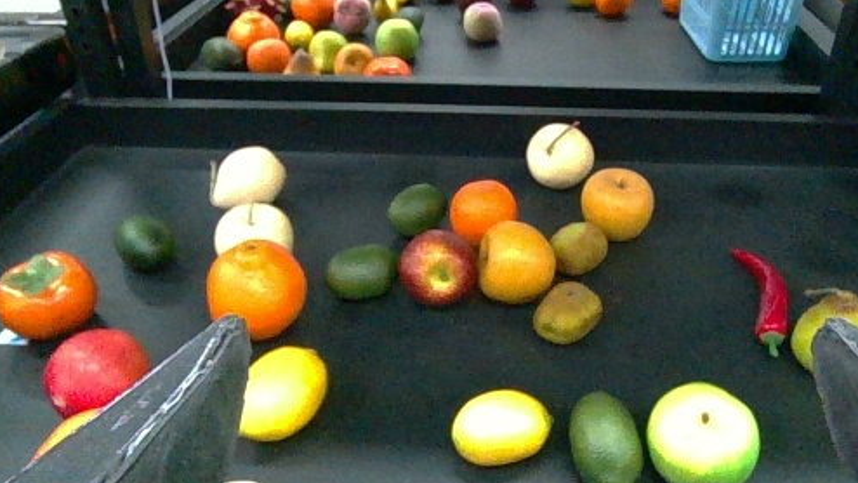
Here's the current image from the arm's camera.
After the lemon and the green-yellow apple at (700,438) trade places, the green-yellow apple at (700,438) ends up on which side of where it started in the image, left or right? Answer: Left.
In a list sorted by decreasing x-coordinate, would an object exactly at the image centre come before or after the red chili at (770,299)? Answer: After.
An arrow in the image starts at the red chili at (770,299) and ends at the yellow-orange fruit at (283,391). Ignoring vertical movement, which way does it point, left or right? Answer: Left.
In a y-up frame laid over the photo, is the y component of the offset vector from the red chili at (770,299) toward the lemon positive or negative? Answer: Negative.
A mislabeled point sits on the yellow-orange fruit at (283,391) although it was supposed to mark the cream apple at (560,155). Is the mistake an offset to the left or right? Answer: Left.
Would the dark avocado be on the left or right hand side of a person looking over the camera's shoulder? Answer: Right.
